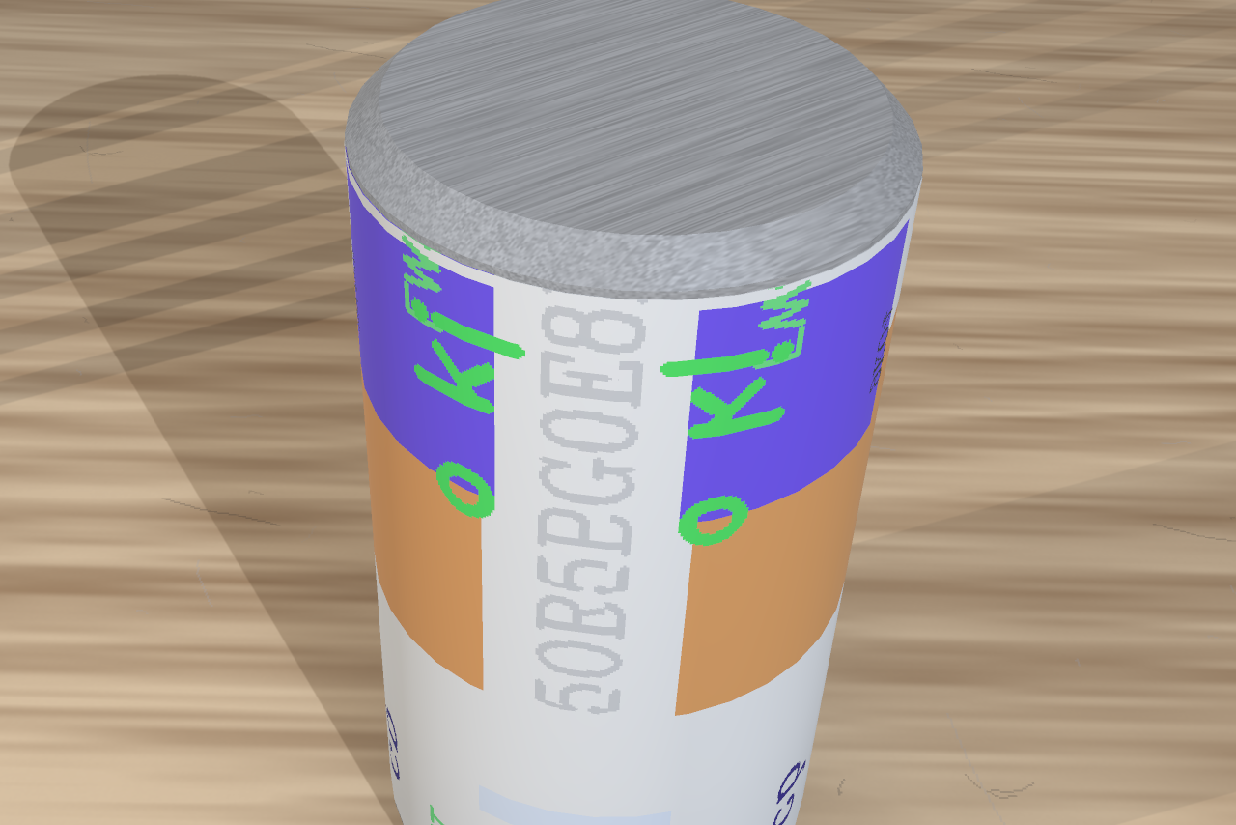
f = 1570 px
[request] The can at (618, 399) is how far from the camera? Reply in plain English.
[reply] The can at (618, 399) lies at roughly 0.163 meters from the camera.
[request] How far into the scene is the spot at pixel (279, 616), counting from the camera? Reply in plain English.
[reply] The distance between the lens and the spot at pixel (279, 616) is 0.278 meters.
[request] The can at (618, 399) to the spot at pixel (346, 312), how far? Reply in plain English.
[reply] The actual distance between the can at (618, 399) and the spot at pixel (346, 312) is close to 0.197 meters.
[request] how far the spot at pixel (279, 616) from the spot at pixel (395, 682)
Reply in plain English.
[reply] Measured point to point, the spot at pixel (279, 616) and the spot at pixel (395, 682) are 0.067 meters apart.
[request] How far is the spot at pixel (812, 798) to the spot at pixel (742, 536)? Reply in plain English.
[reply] Measured point to point, the spot at pixel (812, 798) and the spot at pixel (742, 536) are 0.089 meters apart.
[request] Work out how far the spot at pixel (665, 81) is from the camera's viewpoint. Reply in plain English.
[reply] The depth at the spot at pixel (665, 81) is 0.181 meters.
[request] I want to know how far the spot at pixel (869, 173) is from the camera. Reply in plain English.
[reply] The distance from the camera to the spot at pixel (869, 173) is 0.167 meters.
